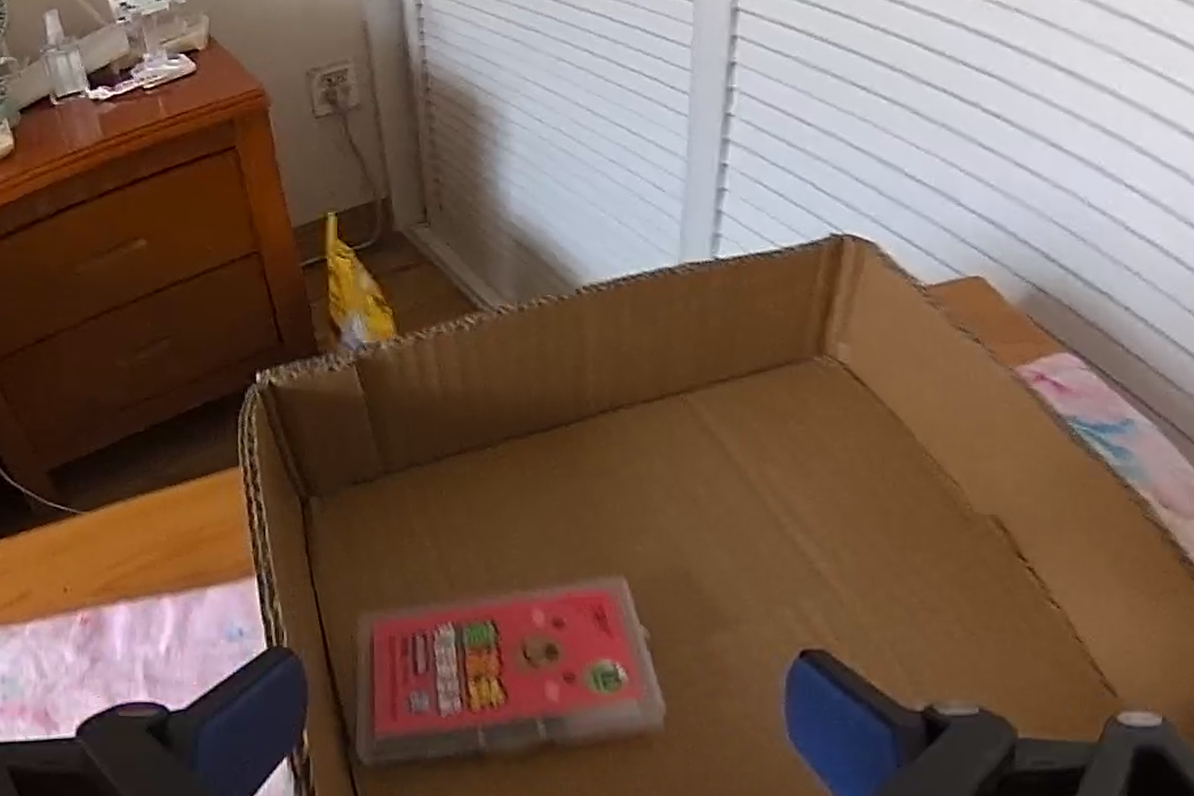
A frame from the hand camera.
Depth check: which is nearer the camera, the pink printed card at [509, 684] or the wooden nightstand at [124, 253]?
The pink printed card, I think.

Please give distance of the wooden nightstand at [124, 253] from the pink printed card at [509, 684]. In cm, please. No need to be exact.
Just about 87 cm.

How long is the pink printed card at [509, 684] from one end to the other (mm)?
I'd put the pink printed card at [509, 684] at 88 mm.

